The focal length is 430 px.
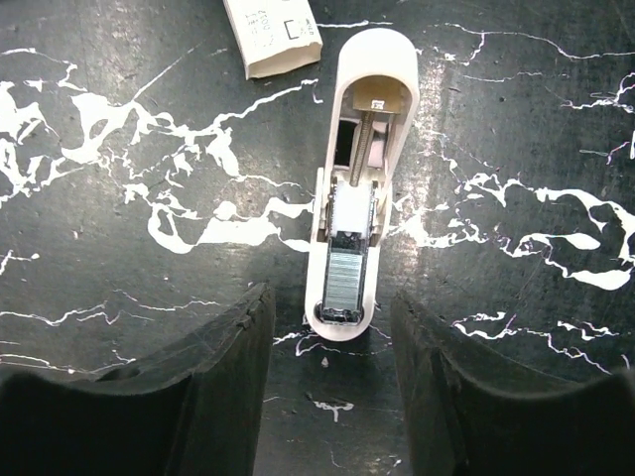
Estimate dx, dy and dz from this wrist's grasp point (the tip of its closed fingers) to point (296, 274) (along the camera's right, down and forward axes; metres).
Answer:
(-0.013, -0.004, 0.027)

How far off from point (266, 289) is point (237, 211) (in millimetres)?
43

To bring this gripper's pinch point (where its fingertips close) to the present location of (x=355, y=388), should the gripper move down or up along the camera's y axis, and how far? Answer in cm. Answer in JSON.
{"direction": "down", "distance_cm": 4.3}

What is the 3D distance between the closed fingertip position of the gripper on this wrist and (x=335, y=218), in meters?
0.028

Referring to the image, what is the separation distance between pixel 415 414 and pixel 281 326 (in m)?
0.085

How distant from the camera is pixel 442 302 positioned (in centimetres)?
17.7

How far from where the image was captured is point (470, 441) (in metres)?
0.060

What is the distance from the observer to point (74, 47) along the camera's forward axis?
0.566 ft

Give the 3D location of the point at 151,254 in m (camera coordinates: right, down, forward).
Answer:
(-0.066, 0.007, 0.174)

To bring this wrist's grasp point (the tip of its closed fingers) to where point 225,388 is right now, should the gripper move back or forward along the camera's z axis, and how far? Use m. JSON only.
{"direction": "back", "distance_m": 0.064}

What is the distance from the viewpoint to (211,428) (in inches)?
3.02

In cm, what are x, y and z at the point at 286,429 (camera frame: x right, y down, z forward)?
(-1.3, 7.9, 17.7)

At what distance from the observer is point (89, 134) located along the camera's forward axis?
0.568 feet

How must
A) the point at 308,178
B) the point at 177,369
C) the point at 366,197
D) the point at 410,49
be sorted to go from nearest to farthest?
the point at 177,369, the point at 410,49, the point at 366,197, the point at 308,178

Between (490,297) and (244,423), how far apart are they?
0.390ft

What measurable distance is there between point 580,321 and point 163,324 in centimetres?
17.6

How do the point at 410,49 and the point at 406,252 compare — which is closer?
the point at 410,49

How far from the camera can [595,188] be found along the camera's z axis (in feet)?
0.583

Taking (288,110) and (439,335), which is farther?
(288,110)

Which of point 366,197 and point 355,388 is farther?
point 355,388

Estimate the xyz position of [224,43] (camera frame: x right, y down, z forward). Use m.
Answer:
(-0.037, -0.078, 0.174)

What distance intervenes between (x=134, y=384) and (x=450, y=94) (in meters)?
0.160

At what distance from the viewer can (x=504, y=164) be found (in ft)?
0.580

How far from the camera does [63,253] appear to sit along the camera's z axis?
0.174m

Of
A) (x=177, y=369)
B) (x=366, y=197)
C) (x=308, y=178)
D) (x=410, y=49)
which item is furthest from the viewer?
(x=308, y=178)

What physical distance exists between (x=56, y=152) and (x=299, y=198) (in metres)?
0.097

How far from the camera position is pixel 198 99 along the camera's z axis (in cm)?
17.4
